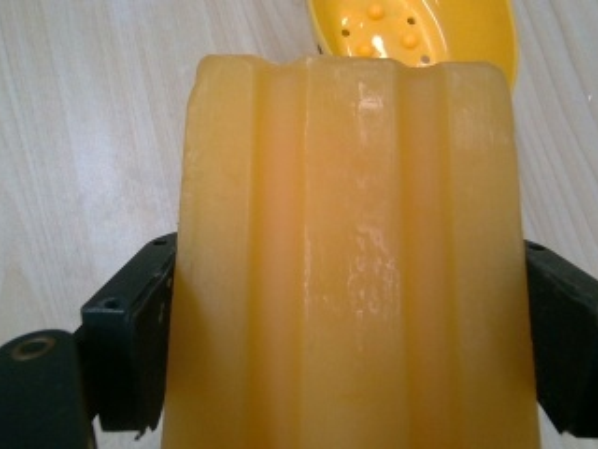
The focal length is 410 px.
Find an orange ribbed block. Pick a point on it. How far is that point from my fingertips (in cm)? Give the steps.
Where the fingertips would meet: pixel (332, 247), depth ≈ 11.2 cm
Orange ribbed block: pixel (344, 253), depth ≈ 7.6 cm
Forward = object depth − fingertip depth = 7.6 − 11.2 = -3.6 cm
Right of the fingertips ≈ -0.1 cm
Down from the fingertips ≈ -0.1 cm
Total distance = √(forward² + right² + down²) = √((-3.6)² + (-0.1)² + (-0.1)²) = 3.6 cm
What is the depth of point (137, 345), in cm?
6.5
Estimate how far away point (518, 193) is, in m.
0.079
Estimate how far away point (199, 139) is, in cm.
8.1
